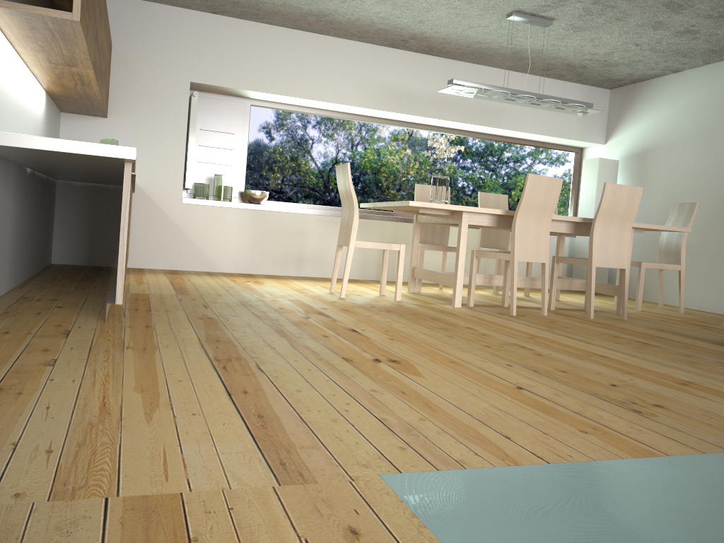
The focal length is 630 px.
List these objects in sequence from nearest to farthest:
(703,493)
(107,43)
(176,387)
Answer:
(703,493), (176,387), (107,43)

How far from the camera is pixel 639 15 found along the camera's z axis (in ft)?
16.8

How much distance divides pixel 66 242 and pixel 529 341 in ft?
13.9

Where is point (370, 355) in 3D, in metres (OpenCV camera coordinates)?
(0.04, 0.43, 2.64)

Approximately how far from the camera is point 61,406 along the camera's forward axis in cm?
163

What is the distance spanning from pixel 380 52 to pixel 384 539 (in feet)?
19.8

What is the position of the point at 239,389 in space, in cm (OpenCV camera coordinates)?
(-38, 42, 194)

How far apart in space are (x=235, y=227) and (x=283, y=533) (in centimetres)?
524

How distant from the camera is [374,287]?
5.83 metres

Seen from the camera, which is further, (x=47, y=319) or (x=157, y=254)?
(x=157, y=254)

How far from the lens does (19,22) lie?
2.89 meters

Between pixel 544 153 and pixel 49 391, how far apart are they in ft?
23.0

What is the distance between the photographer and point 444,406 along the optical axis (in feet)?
6.34

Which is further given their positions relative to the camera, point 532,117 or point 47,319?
point 532,117

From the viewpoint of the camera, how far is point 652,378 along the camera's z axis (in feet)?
8.62

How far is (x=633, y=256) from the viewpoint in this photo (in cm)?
704

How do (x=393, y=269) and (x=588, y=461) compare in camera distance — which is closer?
(x=588, y=461)

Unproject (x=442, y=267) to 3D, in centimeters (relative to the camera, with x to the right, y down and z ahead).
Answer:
(80, 15, 616)

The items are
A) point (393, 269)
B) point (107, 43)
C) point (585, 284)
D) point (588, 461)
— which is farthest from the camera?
point (393, 269)

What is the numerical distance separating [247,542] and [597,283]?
16.3 ft

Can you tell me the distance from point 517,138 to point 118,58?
14.9 ft

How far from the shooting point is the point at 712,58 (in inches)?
239

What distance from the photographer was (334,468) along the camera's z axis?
1366 millimetres
